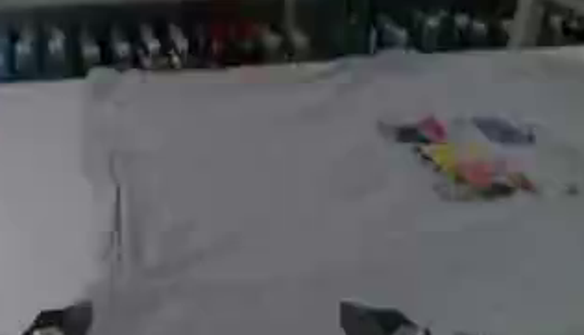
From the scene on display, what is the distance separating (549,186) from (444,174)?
7.8 centimetres

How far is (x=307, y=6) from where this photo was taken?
155.4cm

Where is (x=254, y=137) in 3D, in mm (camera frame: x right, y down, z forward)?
(-36, -26, 545)

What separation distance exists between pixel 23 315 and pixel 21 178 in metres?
0.160

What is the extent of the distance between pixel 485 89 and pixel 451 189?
0.741ft

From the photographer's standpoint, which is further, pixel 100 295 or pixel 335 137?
pixel 335 137

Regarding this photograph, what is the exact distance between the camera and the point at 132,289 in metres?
0.357

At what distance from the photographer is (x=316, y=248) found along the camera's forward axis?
411mm

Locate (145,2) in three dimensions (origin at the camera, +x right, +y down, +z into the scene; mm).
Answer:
(-379, -424, 1527)

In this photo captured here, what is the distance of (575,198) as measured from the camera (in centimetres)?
49.7

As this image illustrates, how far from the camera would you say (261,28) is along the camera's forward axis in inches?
58.25

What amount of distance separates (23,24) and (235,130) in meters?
1.109

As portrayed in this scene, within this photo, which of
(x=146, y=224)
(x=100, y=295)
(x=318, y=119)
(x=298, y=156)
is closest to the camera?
(x=100, y=295)

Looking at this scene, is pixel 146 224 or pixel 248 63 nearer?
pixel 146 224

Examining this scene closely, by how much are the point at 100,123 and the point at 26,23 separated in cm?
104.9

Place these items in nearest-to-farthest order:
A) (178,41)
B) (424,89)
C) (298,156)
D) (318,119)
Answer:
1. (298,156)
2. (318,119)
3. (424,89)
4. (178,41)

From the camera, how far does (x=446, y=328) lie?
35.9 cm

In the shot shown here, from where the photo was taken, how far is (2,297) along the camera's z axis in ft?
1.116

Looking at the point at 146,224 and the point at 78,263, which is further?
the point at 146,224

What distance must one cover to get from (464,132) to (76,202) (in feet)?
1.149

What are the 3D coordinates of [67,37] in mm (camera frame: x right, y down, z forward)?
(-530, -307, 1375)

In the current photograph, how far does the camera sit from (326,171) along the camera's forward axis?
503 millimetres

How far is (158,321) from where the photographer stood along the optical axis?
336mm
